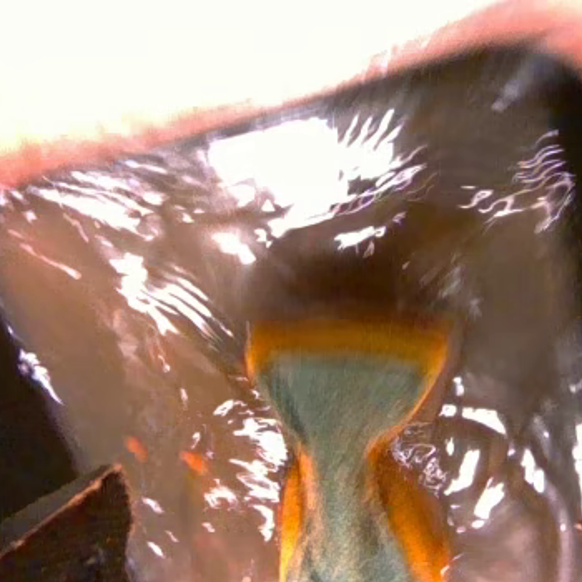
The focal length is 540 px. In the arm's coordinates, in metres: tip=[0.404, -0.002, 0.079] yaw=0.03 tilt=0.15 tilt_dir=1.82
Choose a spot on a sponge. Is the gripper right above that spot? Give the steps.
Sponge: pixel (346, 399)
Spot straight below the gripper: (362, 382)
Error right in the image ≈ -0.004 m
Error up in the image ≈ -0.005 m
Image right, in the arm's axes = (cos(yaw), sin(yaw)) = (cos(0.03), sin(0.03)) = (1.000, 0.030)
Image up, in the arm's axes = (-sin(yaw), cos(yaw)) = (-0.030, 1.000)
Move = error right × image right + error up × image up = -0.004 × (1.000, 0.030) + (-0.005) × (-0.030, 1.000) = (-0.004, -0.005) m
Target = tip + move = (0.404, -0.002) + (-0.004, -0.005) = (0.400, -0.007) m
Distance to move = √((-0.004)² + (-0.005)²) = 0.006 m
Lined up (within 0.02 m)? 0.006 < 0.02, so yes
